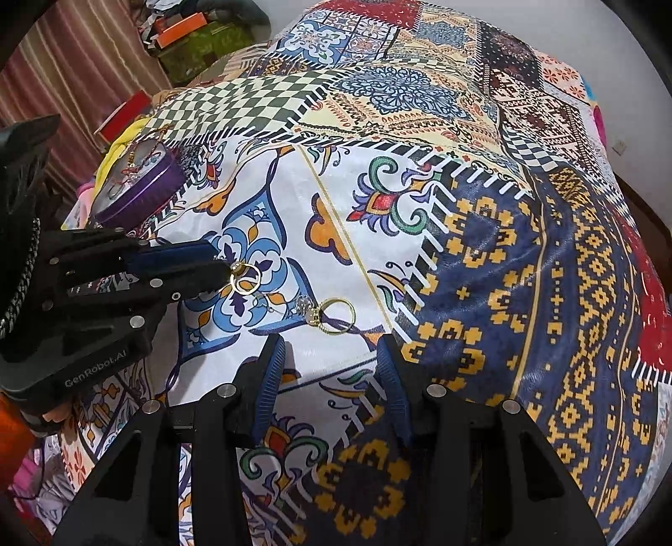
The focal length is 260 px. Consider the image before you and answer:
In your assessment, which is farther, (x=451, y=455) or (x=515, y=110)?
(x=515, y=110)

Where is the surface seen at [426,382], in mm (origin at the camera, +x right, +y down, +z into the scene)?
(35, 37, 82)

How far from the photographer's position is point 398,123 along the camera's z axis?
161 mm

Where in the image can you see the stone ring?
(331, 315)

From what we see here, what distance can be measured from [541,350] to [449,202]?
0.089 metres

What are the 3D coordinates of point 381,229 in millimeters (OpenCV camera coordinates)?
(29, -26, 135)

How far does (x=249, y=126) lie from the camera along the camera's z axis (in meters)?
0.170

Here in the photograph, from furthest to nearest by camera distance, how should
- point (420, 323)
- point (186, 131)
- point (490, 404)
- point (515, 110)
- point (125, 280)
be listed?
point (515, 110)
point (186, 131)
point (125, 280)
point (420, 323)
point (490, 404)

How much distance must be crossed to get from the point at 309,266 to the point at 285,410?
0.255 feet

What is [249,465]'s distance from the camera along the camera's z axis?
0.104m

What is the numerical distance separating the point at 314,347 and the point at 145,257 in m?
0.110

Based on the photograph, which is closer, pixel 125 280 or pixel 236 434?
pixel 236 434

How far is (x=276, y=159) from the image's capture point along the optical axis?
15.0 centimetres

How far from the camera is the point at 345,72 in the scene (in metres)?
0.202

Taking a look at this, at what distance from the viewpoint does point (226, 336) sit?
135 mm

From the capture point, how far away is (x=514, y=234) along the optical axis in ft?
0.357

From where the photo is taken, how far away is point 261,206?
0.154 m

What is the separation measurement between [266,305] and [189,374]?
0.203 feet
